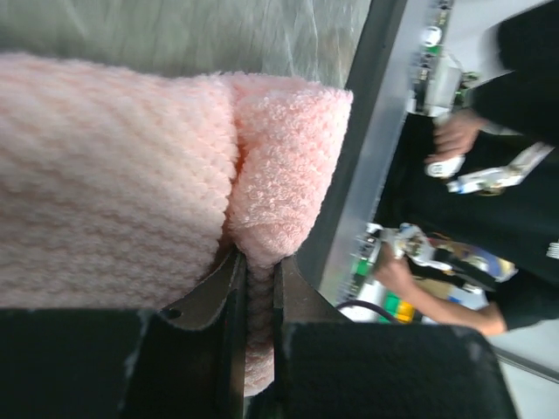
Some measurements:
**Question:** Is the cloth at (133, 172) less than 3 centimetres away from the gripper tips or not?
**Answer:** no

